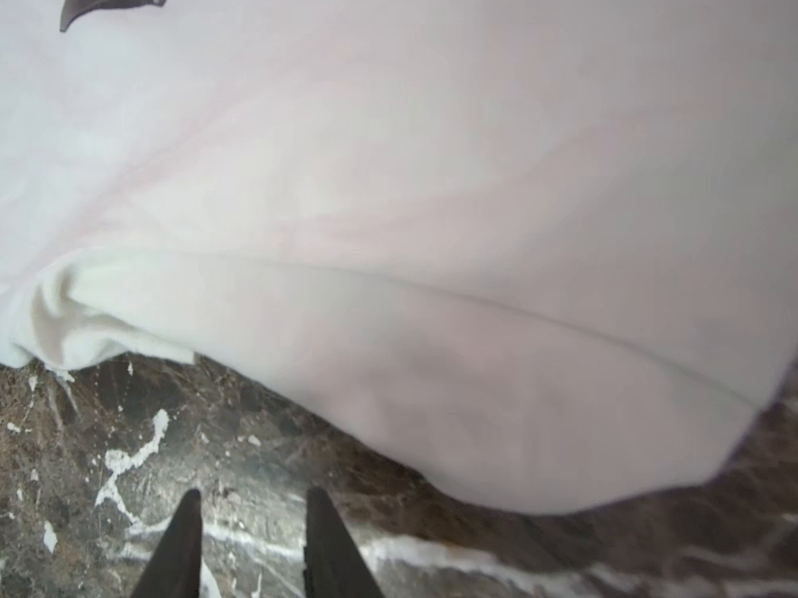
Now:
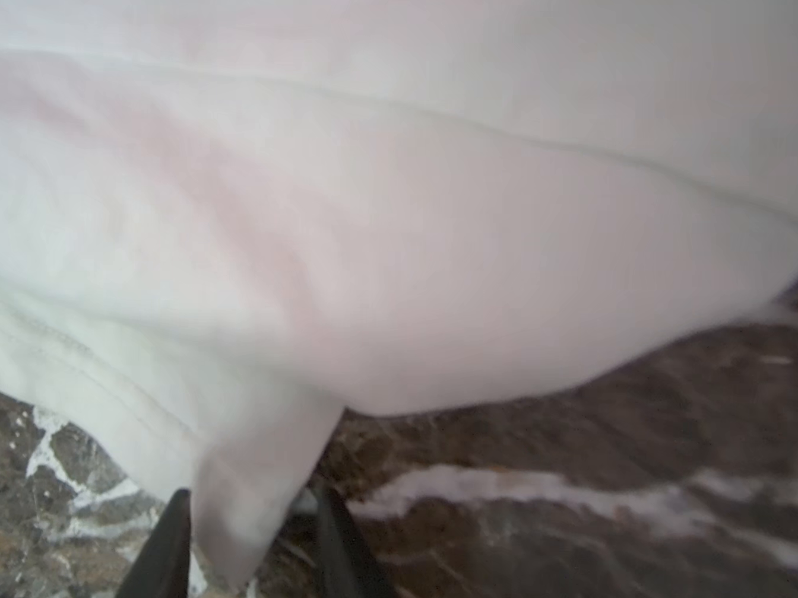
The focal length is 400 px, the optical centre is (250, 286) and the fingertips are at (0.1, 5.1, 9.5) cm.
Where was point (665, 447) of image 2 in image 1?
[569, 543]
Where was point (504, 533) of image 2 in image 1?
[451, 595]
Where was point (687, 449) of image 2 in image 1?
[585, 546]
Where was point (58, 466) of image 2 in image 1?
[120, 499]
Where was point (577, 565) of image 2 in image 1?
out of view
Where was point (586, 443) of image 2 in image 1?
[512, 532]
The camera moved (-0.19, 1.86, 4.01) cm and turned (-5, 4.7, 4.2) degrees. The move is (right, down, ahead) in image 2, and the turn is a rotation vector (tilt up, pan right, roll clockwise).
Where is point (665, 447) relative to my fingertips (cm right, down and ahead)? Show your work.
Same point in image 1: (569, 543)
Lens distortion: small
With the camera's turn undone = (569, 543) rotated by (5, -4.7, -4.2) degrees = (520, 463)
Disparity in x = 520 - 665 = -145 px
Pixels from centre = 520 - 250 = 270 px
Depth = (focal length * move right - pixels from centre * move ahead) / disparity = (400 * (-0.19) - 270 * 4.01) / (-145) = (-76 - 1082.7) / (-145) = -1158.7 / (-145) = 8.0 cm
Right of the camera: about 8.3 cm
Down from the camera: about 3.0 cm
From the fingertips = (right, down, depth) - fingertips = (8.3, 3.0, 8.0) - (0.1, 5.1, 9.5) = (8.2, -2.1, -1.5) cm
Between the fingers? no
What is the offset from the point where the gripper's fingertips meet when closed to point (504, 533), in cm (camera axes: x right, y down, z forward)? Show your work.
Same point in image 1: (451, 595)
Lens distortion: small
With the camera's turn undone = (451, 595) rotated by (5, -4.7, -4.2) degrees = (420, 520)
Disparity in x = 420 - 504 = -84 px
Pixels from centre = 420 - 250 = 170 px
Depth = (focal length * move right - pixels from centre * move ahead) / disparity = (400 * (-0.19) - 170 * 4.01) / (-84) = (-76 - 681.7) / (-84) = -757.7 / (-84) = 9.0 cm
Right of the camera: about 5.8 cm
Down from the camera: about 5.2 cm
From the fingertips = (right, down, depth) - fingertips = (5.8, 5.2, 9.0) - (0.1, 5.1, 9.5) = (5.7, 0.1, -0.5) cm
Between the fingers? no
